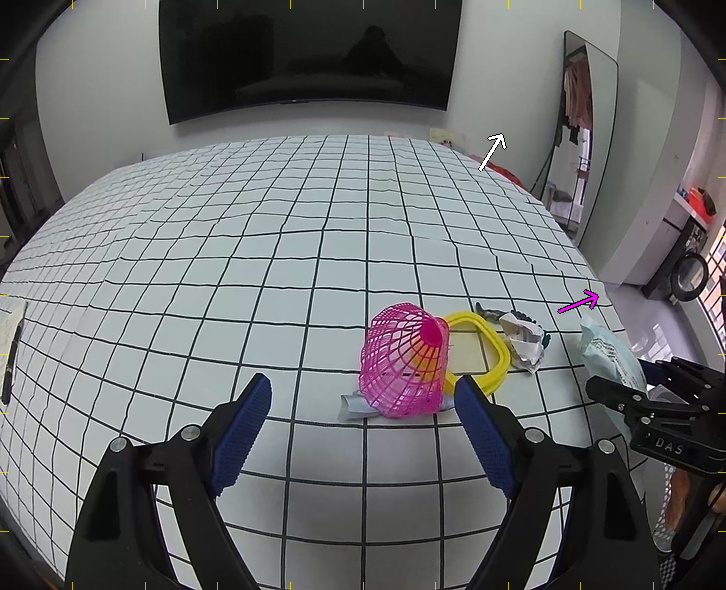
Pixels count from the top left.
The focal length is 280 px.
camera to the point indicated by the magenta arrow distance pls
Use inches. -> 10.1 in
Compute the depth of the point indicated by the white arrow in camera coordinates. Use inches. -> 43.9 in
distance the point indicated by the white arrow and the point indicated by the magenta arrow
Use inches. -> 50.6 in
